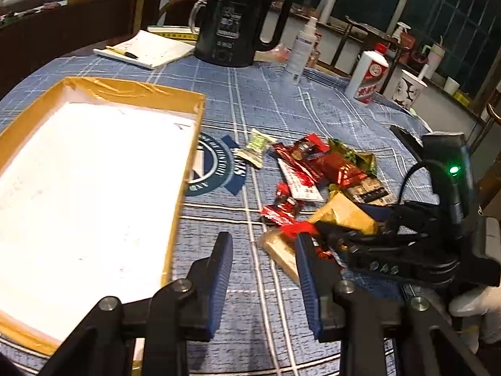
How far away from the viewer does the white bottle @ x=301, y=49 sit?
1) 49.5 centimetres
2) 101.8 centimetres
1
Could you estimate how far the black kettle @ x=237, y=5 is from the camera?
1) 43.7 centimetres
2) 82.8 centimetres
1
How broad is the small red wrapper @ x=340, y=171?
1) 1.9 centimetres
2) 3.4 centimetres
2
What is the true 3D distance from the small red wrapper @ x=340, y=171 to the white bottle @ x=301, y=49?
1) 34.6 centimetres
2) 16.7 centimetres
1
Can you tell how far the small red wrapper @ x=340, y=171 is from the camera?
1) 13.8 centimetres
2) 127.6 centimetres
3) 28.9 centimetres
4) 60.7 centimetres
3
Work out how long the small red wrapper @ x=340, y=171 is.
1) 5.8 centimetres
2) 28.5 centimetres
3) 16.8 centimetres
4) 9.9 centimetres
1
